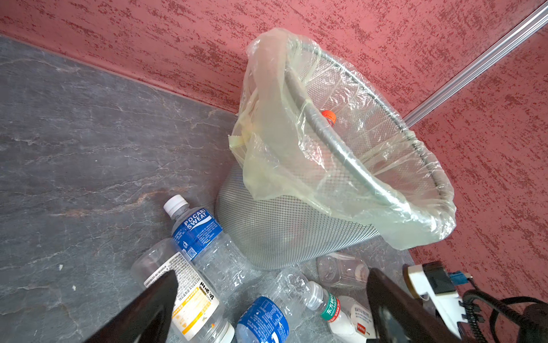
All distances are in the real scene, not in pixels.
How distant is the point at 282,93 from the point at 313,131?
Around 1.6 in.
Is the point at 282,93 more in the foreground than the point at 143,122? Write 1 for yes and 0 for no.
1
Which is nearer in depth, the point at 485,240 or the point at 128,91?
The point at 128,91.
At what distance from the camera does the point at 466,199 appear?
Around 24.2 in.
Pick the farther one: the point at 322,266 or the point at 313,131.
The point at 322,266.
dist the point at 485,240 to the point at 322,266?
Around 21.1 in.
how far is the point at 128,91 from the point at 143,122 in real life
Around 3.3 in.
